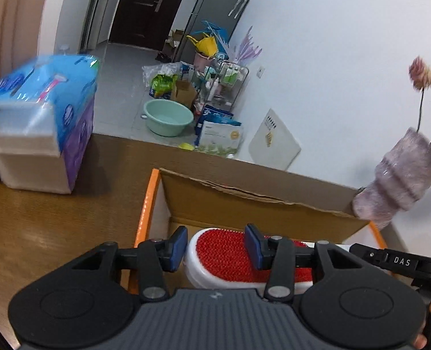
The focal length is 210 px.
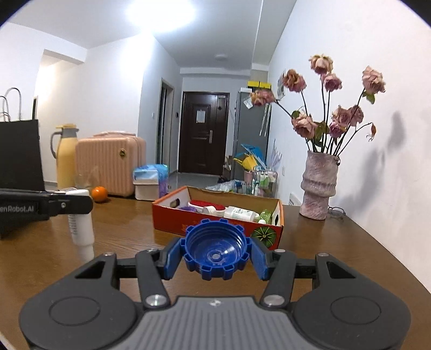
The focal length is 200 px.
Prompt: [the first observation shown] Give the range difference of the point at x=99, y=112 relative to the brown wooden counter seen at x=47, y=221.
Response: 146.4 centimeters

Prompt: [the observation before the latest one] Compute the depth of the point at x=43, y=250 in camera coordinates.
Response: 14.4 centimeters

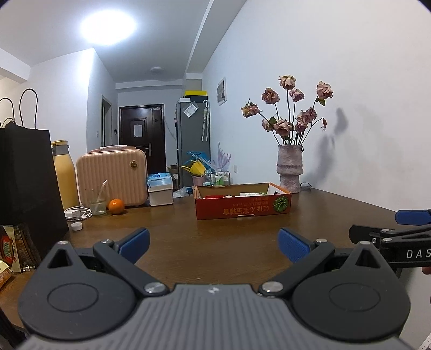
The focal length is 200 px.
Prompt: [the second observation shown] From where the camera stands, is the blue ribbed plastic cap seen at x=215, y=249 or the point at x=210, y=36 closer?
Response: the blue ribbed plastic cap seen at x=215, y=249

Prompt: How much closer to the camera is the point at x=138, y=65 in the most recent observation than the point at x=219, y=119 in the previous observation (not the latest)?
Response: 132.7 centimeters

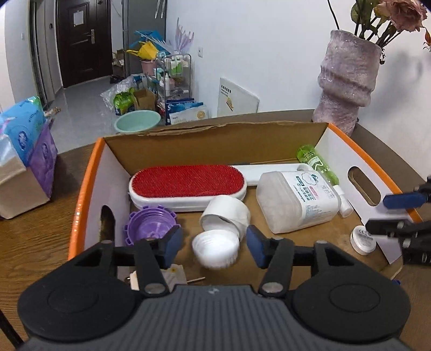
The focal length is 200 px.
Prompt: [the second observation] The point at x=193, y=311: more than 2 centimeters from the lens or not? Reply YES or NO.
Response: YES

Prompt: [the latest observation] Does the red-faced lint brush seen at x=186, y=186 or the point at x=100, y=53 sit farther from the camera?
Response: the point at x=100, y=53

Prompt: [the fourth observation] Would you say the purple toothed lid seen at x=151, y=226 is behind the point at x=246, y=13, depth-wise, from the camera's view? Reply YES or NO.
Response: NO

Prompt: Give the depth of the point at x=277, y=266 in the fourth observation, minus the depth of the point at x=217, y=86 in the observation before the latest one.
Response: -268.2 centimeters

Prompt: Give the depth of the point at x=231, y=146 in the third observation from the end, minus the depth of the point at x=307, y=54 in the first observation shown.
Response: 387.4 centimeters

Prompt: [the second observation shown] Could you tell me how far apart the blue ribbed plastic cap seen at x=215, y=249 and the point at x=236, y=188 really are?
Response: 288.3 centimeters

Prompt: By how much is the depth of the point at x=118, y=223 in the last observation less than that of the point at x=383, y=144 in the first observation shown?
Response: 39.9 centimeters

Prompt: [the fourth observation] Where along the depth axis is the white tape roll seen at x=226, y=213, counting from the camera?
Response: 16.7 centimeters

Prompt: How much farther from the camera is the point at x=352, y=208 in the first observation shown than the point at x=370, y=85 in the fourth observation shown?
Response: 13.8 centimeters

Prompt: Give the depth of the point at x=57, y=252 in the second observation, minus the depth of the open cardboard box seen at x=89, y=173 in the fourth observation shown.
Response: 18.3 centimeters

